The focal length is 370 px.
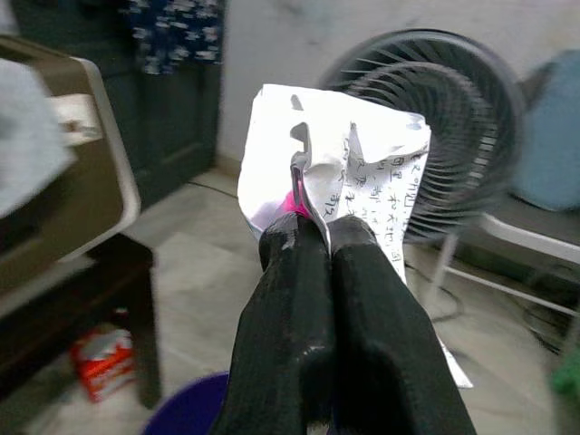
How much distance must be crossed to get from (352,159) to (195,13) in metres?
1.145

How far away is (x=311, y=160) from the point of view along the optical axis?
0.319ft

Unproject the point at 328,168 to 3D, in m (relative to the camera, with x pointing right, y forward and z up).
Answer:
(0.011, 0.101, 0.013)

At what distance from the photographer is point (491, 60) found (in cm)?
37.3

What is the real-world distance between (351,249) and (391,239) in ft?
0.226

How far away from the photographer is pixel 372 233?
93 mm

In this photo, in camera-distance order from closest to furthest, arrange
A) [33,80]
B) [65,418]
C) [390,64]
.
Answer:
[33,80] → [390,64] → [65,418]

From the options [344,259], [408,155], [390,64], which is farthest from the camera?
[390,64]

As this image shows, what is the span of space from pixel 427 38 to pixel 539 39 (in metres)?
0.871

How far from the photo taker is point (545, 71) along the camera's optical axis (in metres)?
0.985

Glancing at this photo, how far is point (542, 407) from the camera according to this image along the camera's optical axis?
0.874 metres

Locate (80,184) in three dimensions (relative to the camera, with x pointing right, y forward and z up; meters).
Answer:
(-0.217, 0.384, 0.032)

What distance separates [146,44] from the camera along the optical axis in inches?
35.48

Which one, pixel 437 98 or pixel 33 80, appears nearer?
pixel 33 80

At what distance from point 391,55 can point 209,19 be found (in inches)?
35.42

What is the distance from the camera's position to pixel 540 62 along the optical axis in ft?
3.358

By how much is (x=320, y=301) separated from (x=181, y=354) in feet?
2.997

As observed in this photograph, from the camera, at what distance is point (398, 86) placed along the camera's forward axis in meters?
0.407

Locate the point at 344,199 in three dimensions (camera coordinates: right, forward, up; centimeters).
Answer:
(1.8, 12.0, 0.5)

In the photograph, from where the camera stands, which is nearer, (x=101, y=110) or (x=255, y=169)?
(x=255, y=169)

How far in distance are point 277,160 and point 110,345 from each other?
32.24 inches

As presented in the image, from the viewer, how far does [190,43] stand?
1100 millimetres
